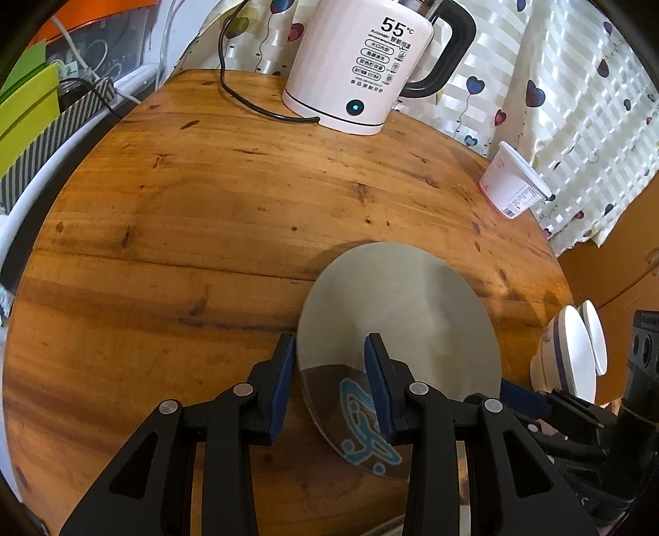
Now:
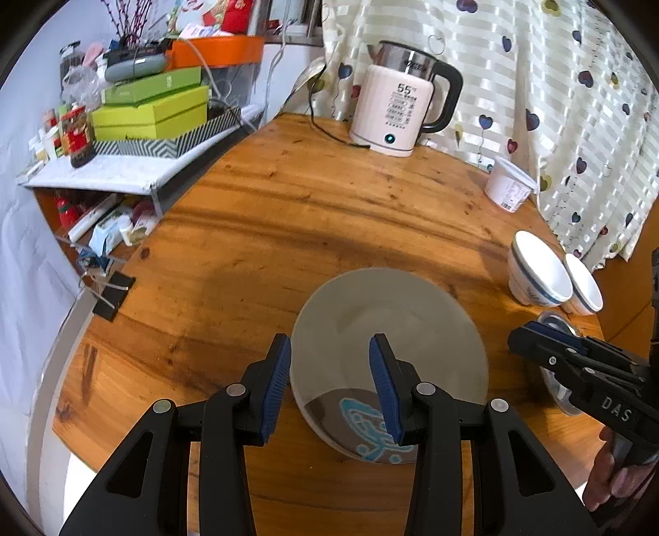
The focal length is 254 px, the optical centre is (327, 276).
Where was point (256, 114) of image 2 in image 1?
[145, 79]
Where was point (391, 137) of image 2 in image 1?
[358, 105]
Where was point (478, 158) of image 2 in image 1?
[456, 127]
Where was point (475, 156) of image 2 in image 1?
[452, 124]
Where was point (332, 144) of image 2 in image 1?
[256, 119]
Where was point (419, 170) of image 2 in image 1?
[401, 161]
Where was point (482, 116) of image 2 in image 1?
[472, 78]
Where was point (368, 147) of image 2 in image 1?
[315, 122]
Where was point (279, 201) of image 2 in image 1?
[143, 340]
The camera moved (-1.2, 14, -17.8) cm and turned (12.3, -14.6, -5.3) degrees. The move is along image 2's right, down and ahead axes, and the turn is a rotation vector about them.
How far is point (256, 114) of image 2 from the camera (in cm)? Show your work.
Same point in image 1: (145, 79)
Lens distortion: too large to triangulate
Estimated depth ≈ 56.4 cm
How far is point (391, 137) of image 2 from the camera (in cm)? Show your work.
Same point in image 1: (358, 105)
Lens distortion: too large to triangulate
Estimated depth ≈ 43.2 cm
